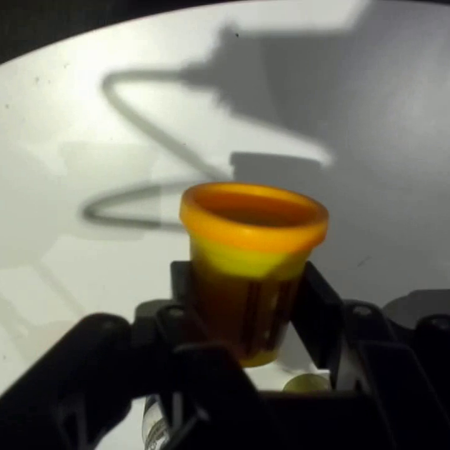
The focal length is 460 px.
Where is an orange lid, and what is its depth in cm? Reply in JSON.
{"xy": [278, 232], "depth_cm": 14.0}
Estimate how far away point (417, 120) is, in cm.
26.5
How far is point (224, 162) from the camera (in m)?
0.280
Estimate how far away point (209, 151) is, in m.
0.279
